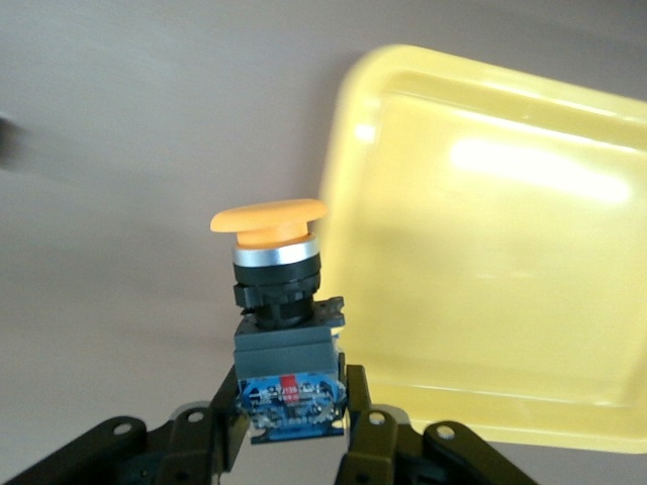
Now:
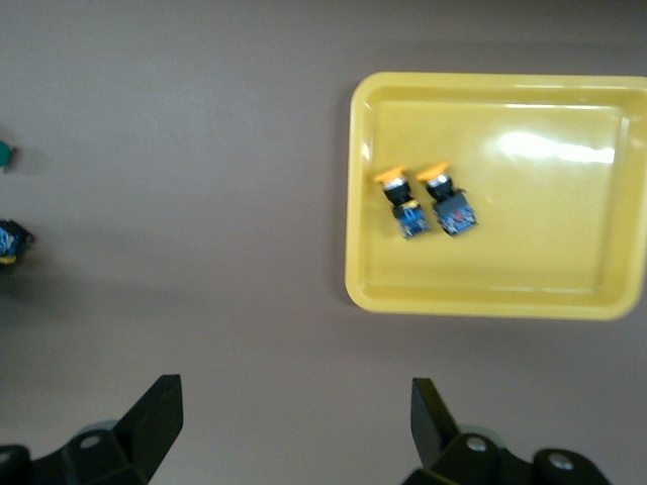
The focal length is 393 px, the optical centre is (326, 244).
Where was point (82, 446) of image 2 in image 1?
on the gripper
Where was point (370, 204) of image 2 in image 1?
[348, 257]
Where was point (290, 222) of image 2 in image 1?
[213, 270]
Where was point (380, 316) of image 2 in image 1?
hidden
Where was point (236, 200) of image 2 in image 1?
[118, 221]
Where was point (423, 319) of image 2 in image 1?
hidden
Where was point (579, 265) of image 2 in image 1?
[613, 370]
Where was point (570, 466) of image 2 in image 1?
on the gripper
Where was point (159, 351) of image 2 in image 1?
out of view
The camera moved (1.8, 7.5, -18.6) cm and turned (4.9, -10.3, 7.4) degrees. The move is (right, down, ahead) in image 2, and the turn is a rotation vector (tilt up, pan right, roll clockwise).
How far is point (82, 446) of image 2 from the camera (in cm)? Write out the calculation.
In image 1: it moves with the camera, so can't triangulate
Estimated depth ≈ 10.3 cm
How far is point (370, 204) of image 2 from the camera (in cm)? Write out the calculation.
In image 1: (348, 257)
Lens distortion: small
With the camera's turn undone = (348, 257) rotated by (-4.9, 10.3, -7.4) degrees = (424, 284)
Parallax in y = 284 - 204 = 80 px
Pixels from centre = 284 - 244 = 40 px
Depth = (focal length × move down - pixels from centre × move ahead) / parallax = (393 × 7.5 - 40 × (-18.6)) / 80 = (2947.5 - (-744)) / 80 = 3691.5 / 80 = 46.1 cm
